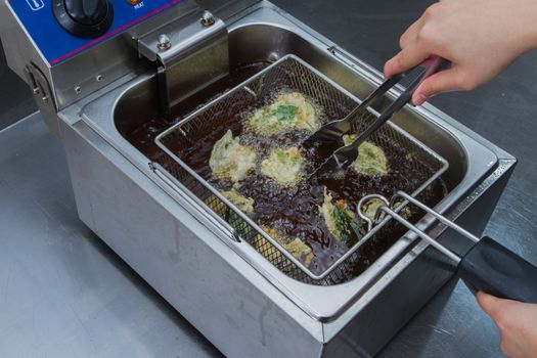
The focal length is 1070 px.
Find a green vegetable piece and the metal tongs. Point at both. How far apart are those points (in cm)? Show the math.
Green vegetable piece: at (346, 226), depth ~ 98.3 cm
Metal tongs: at (385, 116), depth ~ 95.9 cm
Offset in the image plane ~ 10.5 cm
Depth offset = 98.3 - 95.9 = 2.4 cm
Straight-line distance = sqrt(offset in the image plane**2 + depth offset**2) = sqrt(10.5**2 + 2.4**2) = 10.8 cm
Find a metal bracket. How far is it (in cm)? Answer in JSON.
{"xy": [187, 55], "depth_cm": 104.5}
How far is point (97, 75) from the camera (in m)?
1.019
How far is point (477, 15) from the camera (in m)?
0.882
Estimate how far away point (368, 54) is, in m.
1.303
